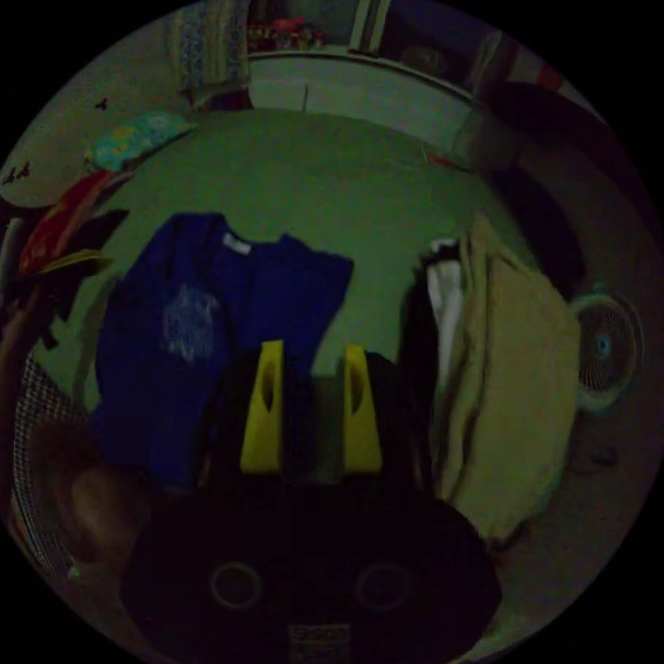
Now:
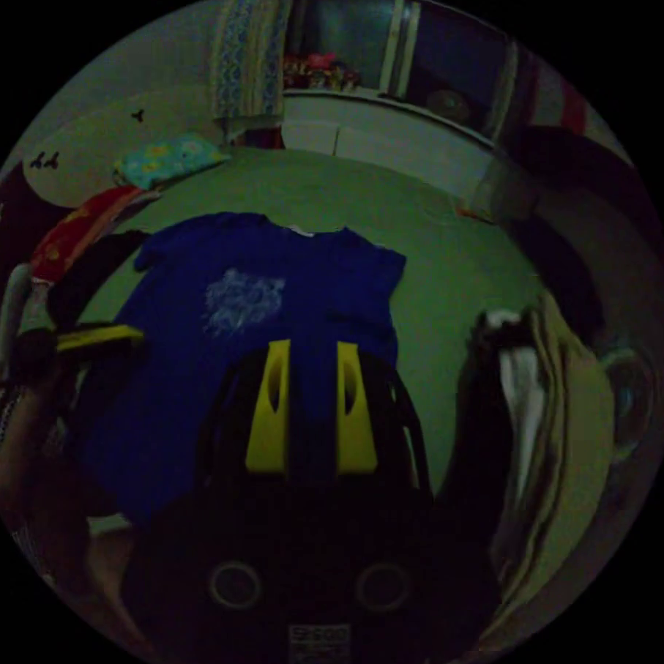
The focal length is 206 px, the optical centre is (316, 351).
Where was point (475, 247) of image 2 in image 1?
[442, 191]
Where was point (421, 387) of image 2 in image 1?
[366, 311]
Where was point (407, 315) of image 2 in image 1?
[356, 253]
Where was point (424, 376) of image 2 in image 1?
[369, 302]
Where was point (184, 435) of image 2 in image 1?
[176, 365]
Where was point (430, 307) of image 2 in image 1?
[381, 245]
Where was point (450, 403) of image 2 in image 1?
[396, 325]
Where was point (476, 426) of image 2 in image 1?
[418, 343]
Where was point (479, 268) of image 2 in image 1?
[442, 210]
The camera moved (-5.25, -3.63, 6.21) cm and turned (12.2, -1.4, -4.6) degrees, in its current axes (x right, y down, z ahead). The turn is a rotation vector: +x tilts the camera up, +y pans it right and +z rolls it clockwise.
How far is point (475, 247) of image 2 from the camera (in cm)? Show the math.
Match in image 1: (442, 191)
Lens distortion: too large to triangulate
Estimated depth: about 49.1 cm
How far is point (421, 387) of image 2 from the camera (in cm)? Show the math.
Match in image 1: (366, 311)
Lens distortion: too large to triangulate
Estimated depth: about 25.3 cm
